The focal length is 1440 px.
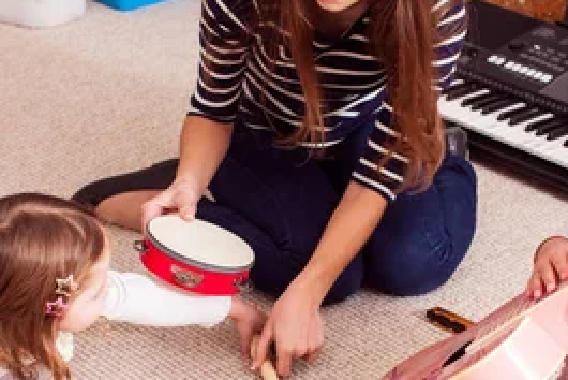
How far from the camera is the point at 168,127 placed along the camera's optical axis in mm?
2837

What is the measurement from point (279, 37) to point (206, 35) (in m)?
0.12

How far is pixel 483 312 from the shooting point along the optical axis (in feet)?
7.33

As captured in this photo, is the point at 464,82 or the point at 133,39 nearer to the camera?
the point at 464,82

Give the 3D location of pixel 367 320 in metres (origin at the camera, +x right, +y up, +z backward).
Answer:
(0.13, -0.20, -2.22)

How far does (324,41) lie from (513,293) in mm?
510

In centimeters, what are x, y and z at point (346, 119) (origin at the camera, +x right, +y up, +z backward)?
(10, 11, -227)

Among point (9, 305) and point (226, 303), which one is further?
point (226, 303)

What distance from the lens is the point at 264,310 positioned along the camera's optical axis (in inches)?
88.4

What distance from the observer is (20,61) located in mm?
3137

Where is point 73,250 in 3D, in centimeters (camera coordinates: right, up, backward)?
(-25, -7, -174)

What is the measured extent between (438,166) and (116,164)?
774 millimetres

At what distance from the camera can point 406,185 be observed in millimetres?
2144

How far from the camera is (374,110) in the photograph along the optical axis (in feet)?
7.54

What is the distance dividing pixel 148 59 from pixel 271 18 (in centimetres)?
109

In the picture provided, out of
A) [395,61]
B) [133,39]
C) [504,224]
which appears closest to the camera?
[395,61]

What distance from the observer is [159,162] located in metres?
2.66

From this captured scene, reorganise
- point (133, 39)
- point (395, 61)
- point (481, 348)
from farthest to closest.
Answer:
point (133, 39) → point (395, 61) → point (481, 348)

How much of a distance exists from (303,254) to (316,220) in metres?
0.06

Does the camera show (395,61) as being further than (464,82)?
No

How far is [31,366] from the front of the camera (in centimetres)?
180

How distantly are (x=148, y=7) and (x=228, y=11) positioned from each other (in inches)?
52.9

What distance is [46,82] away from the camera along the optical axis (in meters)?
3.03
